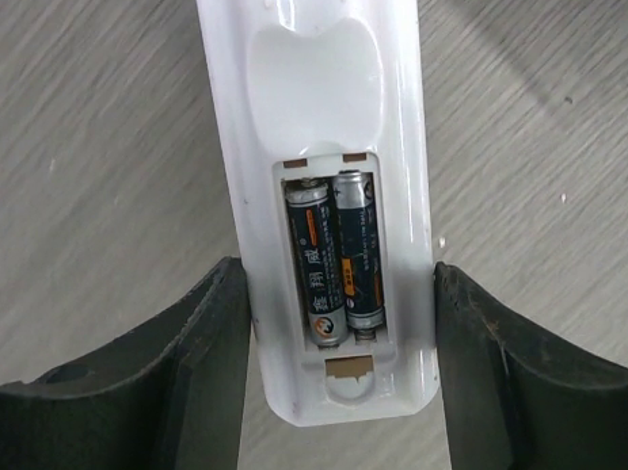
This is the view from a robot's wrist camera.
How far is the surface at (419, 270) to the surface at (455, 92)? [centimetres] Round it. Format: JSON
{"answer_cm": 9}
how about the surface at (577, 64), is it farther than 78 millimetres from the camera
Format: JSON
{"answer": true}
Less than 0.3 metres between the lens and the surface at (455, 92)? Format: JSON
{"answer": true}
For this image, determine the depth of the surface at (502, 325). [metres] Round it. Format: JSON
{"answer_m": 0.09}
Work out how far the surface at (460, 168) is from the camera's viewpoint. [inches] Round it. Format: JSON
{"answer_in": 8}
